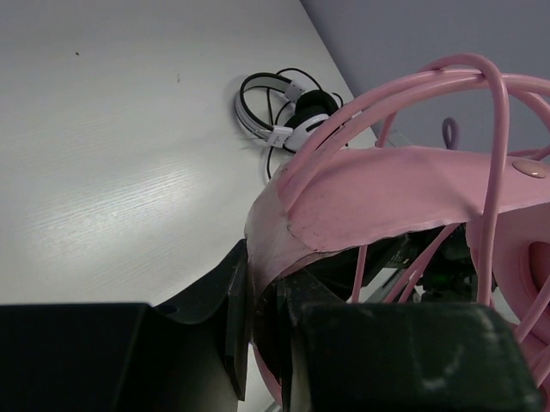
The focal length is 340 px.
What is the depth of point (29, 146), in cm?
40.3
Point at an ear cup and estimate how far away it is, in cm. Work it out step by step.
Location: (315, 98)
Endpoints: (298, 100), (337, 104)
Size in pixels = sqrt((337 - 298)^2 + (104 - 100)^2) = 39 px
True size ≈ 7.5 cm
Distance from the camera = focal length * true size / size in pixels = 340 * 7.5 / 39 = 65.4 cm
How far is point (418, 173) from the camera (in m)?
0.111
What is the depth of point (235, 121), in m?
0.600
